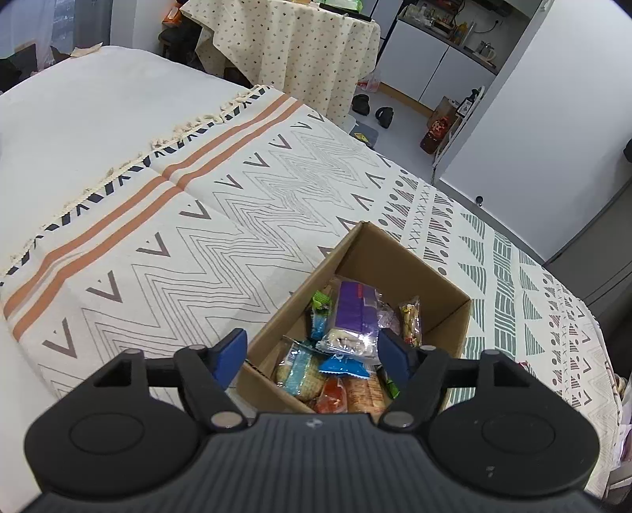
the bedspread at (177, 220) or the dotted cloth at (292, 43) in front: the bedspread
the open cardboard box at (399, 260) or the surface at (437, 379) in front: the surface at (437, 379)
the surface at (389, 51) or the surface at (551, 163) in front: the surface at (551, 163)
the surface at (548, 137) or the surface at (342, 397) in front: the surface at (342, 397)
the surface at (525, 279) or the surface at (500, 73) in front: the surface at (525, 279)
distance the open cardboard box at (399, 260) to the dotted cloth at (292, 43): 63.9 centimetres
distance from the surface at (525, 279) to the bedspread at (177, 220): 68.7 centimetres
